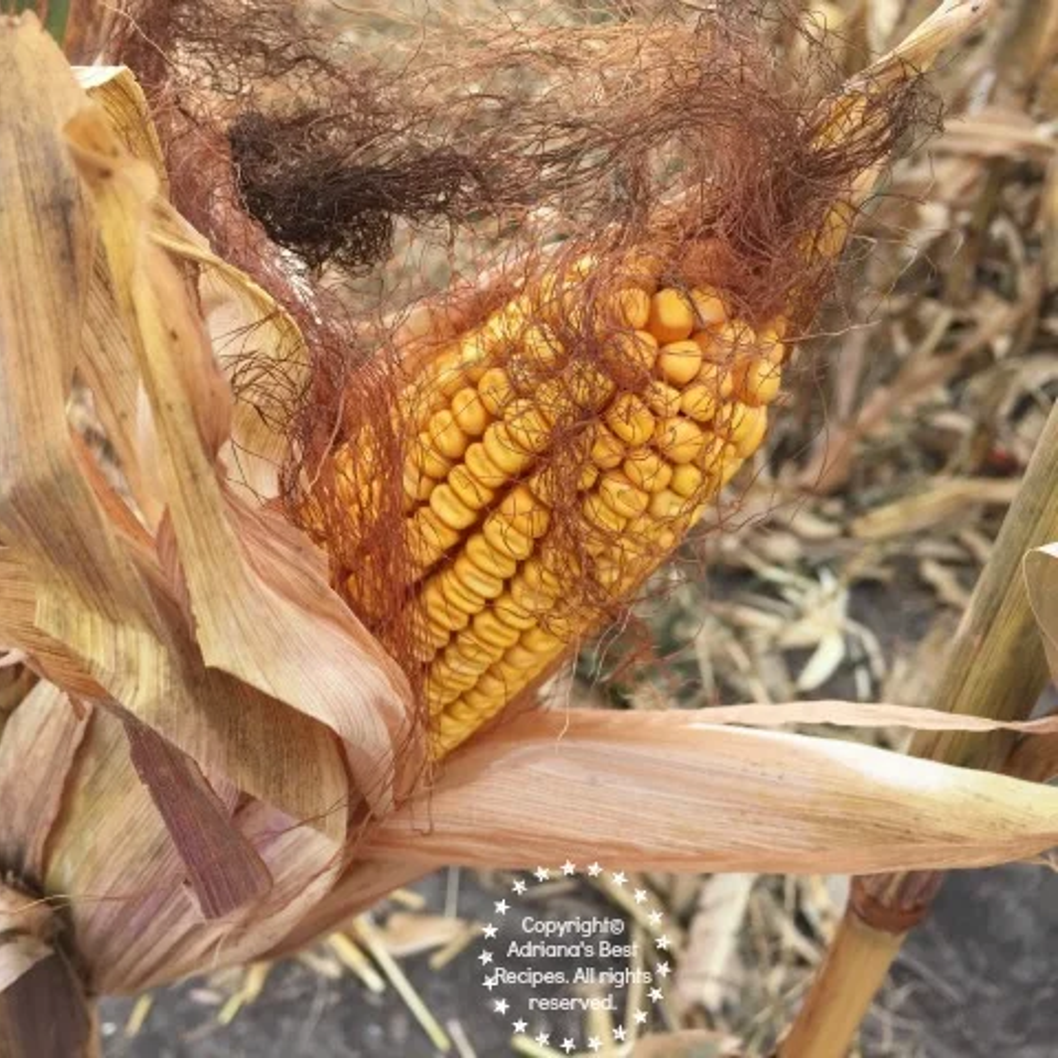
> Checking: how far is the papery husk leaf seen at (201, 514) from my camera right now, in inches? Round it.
Approximately 15 in.
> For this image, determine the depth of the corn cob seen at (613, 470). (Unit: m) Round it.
Close to 0.41 m.
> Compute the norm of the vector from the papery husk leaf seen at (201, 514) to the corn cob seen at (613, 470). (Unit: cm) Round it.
approx 8 cm
